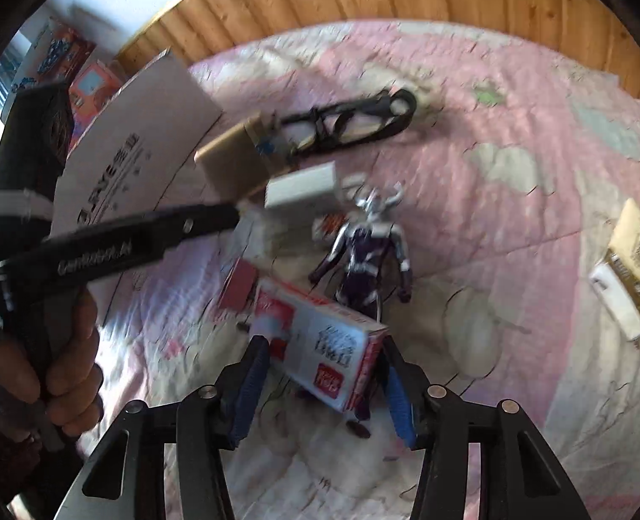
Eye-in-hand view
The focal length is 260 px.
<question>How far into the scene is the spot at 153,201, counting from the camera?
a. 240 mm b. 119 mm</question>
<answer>a. 240 mm</answer>
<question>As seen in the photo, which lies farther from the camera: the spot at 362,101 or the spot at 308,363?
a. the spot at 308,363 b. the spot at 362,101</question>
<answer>b. the spot at 362,101</answer>
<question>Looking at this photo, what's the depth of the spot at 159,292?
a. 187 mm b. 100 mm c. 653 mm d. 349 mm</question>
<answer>a. 187 mm</answer>
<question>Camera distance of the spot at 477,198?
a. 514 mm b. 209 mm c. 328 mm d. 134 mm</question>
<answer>d. 134 mm</answer>
